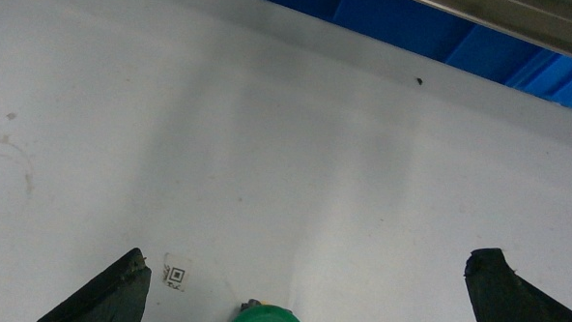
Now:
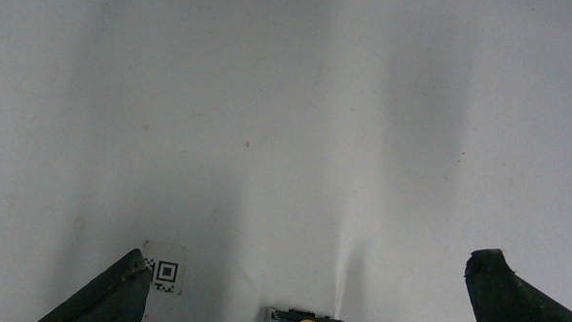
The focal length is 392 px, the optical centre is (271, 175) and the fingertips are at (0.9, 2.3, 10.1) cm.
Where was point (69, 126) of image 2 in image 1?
[129, 176]
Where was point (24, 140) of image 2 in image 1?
[100, 181]
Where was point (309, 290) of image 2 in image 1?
[270, 298]
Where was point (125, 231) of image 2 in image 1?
[153, 245]
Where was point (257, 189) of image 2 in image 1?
[243, 228]
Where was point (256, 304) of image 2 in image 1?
[233, 304]
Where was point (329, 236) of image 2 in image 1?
[288, 263]
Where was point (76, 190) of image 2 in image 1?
[126, 215]
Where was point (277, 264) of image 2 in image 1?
[250, 278]
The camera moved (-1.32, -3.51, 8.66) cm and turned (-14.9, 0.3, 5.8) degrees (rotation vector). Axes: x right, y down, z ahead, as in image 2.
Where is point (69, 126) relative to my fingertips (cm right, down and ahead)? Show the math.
Match in image 1: (129, 176)
Lens distortion: small
Corrected for the turn = (129, 176) rotated by (14.9, -0.3, -5.8) degrees = (118, 87)
Shift in x = 118 - 69 = 49 px
Pixels from centre = 118 - 271 = -153 px
Depth = (focal length * move right - pixels from centre * move ahead) / shift = (392 * (-1.32) - (-153) * 8.66) / 49 = (-517.44 - (-1324.98)) / 49 = 807.54 / 49 = 16.5 cm
Right of the camera = (x - centre x) * depth / focal length = (69 - 271) * 16.5 / 392 = -8.5 cm
Down from the camera = (y - centre y) * depth / focal length = (126 - 175) * 16.5 / 392 = -2.1 cm
Offset = (right, down, depth) - fingertips = (-8.5, -2.1, 16.5) - (0.9, 2.3, 10.1) = (-9.4, -4.4, 6.4) cm
Between the fingers? no
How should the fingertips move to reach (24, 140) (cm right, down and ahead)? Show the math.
Match in image 1: (100, 181)
Lens distortion: small
Corrected for the turn = (100, 181) rotated by (14.9, -0.3, -5.8) degrees = (90, 95)
Shift in x = 90 - 24 = 66 px
Pixels from centre = 90 - 271 = -181 px
Depth = (focal length * move right - pixels from centre * move ahead) / shift = (392 * (-1.32) - (-181) * 8.66) / 66 = (-517.44 - (-1567.46)) / 66 = 1050.02 / 66 = 15.9 cm
Right of the camera = (x - centre x) * depth / focal length = (24 - 271) * 15.9 / 392 = -10.0 cm
Down from the camera = (y - centre y) * depth / focal length = (140 - 175) * 15.9 / 392 = -1.4 cm
Offset = (right, down, depth) - fingertips = (-10.0, -1.4, 15.9) - (0.9, 2.3, 10.1) = (-10.9, -3.7, 5.8) cm
Between the fingers? no
